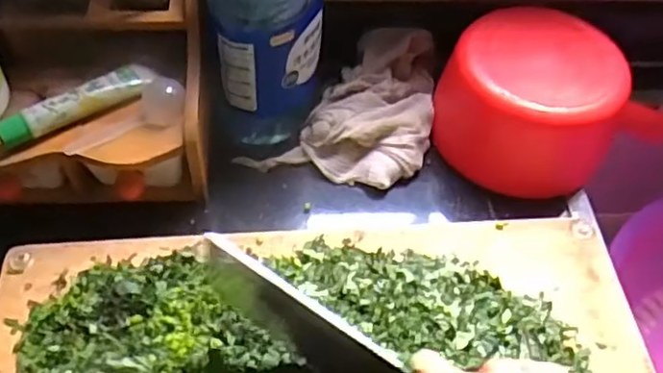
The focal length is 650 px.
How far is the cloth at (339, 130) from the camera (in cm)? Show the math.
Edges: (262, 171), (413, 27)
Real size ≈ 20.1 cm
Apparent size = √((413 − 262)² + (171 − 27)²) = 209 px
Depth = focal length × real size / apparent size = 650 × 20.1 / 209 = 62.5 cm
